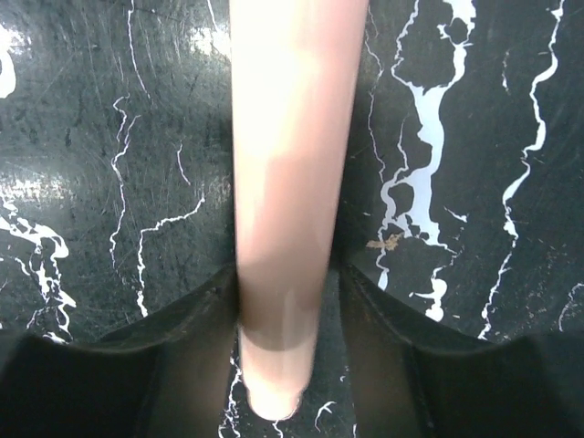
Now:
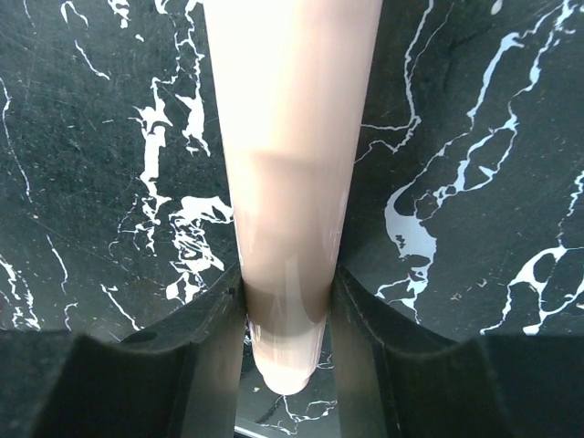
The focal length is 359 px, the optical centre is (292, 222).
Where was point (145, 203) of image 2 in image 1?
out of view
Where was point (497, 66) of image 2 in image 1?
[222, 432]
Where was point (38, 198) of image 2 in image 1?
out of view
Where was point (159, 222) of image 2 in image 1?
out of view
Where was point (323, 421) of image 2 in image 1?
out of view
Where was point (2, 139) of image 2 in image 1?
out of view
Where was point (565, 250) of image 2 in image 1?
out of view
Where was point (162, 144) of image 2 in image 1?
out of view
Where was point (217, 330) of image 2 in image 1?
on the gripper
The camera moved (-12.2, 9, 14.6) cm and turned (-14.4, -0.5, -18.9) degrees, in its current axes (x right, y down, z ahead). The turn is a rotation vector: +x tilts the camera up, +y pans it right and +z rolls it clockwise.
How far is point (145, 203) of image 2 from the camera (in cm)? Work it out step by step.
Same point in image 1: out of view, so can't triangulate
Depth ~ 15.3 cm
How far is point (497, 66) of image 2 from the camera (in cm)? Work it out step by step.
Same point in image 1: (222, 432)
Lens distortion: small
With the camera's turn undone = (222, 432) rotated by (14.4, 0.5, 18.9) degrees = (187, 297)
Disparity in x = 187 - 497 = -310 px
Pixels from centre = 187 - 292 = -105 px
Depth = (focal length * move right - pixels from centre * move ahead) / disparity = (359 * (-12.2) - (-105) * 14.6) / (-310) = (-4379.8 - (-1533)) / (-310) = -2846.8 / (-310) = 9.2 cm
